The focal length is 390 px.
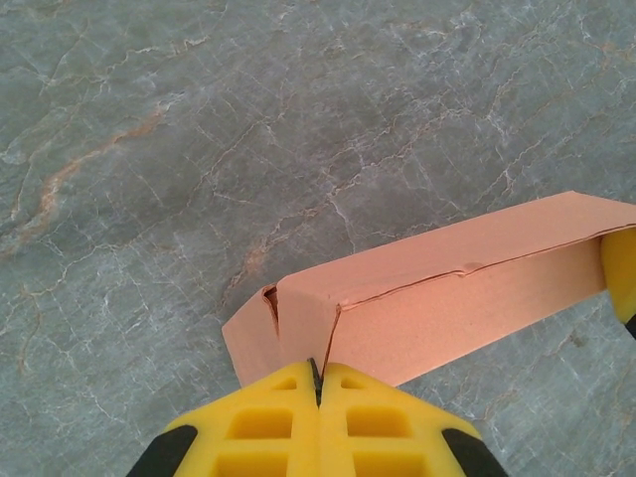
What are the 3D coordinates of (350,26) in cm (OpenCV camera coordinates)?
(2.6, -15.1, 27.6)

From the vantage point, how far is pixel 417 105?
0.915 ft

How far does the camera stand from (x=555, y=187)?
300 mm

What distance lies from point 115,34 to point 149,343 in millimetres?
182

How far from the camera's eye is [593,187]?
0.310 metres

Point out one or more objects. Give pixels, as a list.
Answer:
- box (457, 298)

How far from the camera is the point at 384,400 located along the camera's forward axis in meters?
0.071

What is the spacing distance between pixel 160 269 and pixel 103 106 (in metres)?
0.099

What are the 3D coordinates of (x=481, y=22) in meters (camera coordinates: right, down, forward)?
(0.135, -0.174, 0.310)

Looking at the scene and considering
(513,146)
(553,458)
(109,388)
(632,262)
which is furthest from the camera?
(513,146)

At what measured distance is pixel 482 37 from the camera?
0.307m

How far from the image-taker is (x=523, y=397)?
259 millimetres

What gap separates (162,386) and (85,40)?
0.201 m

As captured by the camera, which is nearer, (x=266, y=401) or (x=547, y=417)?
(x=266, y=401)

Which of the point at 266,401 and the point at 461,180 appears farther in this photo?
the point at 461,180

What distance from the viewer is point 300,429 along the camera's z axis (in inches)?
2.46

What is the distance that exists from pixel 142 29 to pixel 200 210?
11.8 centimetres

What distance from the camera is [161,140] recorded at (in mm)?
227
